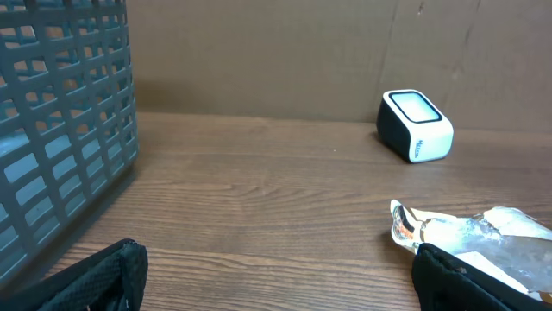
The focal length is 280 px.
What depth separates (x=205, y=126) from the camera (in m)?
0.582

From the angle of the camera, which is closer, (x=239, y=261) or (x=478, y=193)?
(x=239, y=261)

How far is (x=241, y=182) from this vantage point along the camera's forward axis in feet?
1.362

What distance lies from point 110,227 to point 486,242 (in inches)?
16.49

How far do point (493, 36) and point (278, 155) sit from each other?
46.2 centimetres

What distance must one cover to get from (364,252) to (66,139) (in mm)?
324

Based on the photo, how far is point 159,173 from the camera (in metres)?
0.431

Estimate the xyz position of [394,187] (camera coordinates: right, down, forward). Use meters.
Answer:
(0.176, 0.046, 0.417)

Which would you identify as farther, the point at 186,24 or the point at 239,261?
the point at 186,24

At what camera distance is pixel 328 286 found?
0.273 metres

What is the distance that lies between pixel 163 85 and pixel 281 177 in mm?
390

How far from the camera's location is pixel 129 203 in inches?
14.47

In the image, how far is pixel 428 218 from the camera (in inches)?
12.78

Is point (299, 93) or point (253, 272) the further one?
point (299, 93)

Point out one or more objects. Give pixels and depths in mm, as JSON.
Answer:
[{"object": "bag", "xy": [482, 233], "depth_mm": 300}, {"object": "scanner", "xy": [416, 125], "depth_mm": 458}, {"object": "basket", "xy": [60, 130], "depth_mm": 248}]

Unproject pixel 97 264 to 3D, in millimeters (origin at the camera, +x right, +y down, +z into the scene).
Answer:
(-47, 29, 73)

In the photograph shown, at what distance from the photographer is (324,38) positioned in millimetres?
551

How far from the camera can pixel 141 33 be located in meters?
0.584
